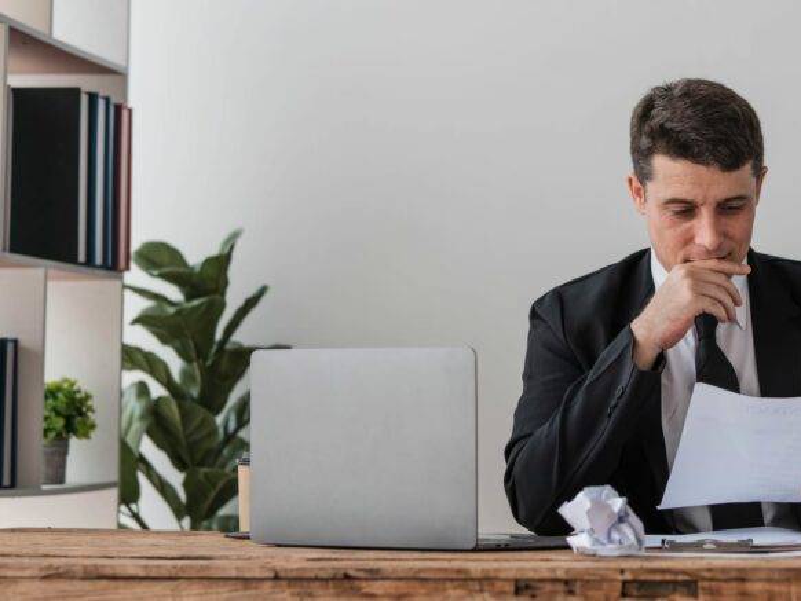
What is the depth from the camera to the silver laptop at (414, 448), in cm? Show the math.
Edge pixels: (251, 539), (543, 539)
Real size parallel to the image plane: about 30.9 cm
Size in pixels = 543 - 251 = 292 px
Focal length: about 2120 px
Distance = focal length * real size / size in pixels = 2120 * 30.9 / 292 = 224.3 cm
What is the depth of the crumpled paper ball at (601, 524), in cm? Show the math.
Edge pixels: (563, 519), (640, 519)
Real size parallel to the image plane: about 7.9 cm
Size in pixels = 640 - 563 = 77 px
Distance = focal length * real size / size in pixels = 2120 * 7.9 / 77 = 217.5 cm
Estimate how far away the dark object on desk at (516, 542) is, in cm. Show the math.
Edge pixels: (476, 542), (566, 542)
Real size parallel to the image plane: about 9.7 cm
Size in pixels = 566 - 476 = 90 px
Distance = focal length * real size / size in pixels = 2120 * 9.7 / 90 = 228.5 cm
